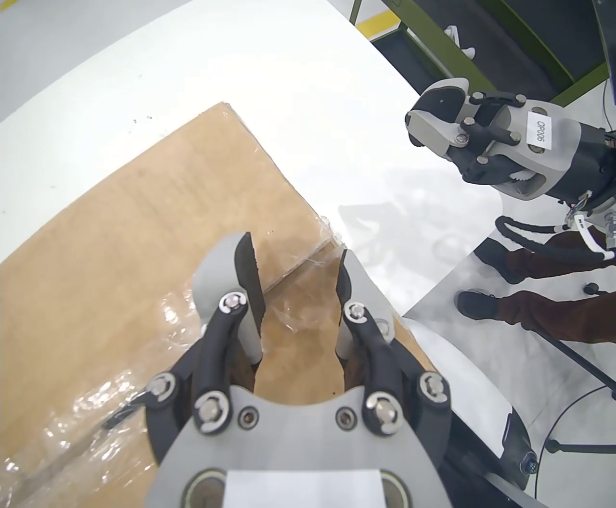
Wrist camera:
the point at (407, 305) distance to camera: 31.6 centimetres
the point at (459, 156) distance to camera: 17.7 centimetres
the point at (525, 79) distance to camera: 61.9 centimetres
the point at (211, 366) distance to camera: 6.9 centimetres
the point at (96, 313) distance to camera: 12.7 centimetres
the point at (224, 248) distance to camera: 10.6 centimetres
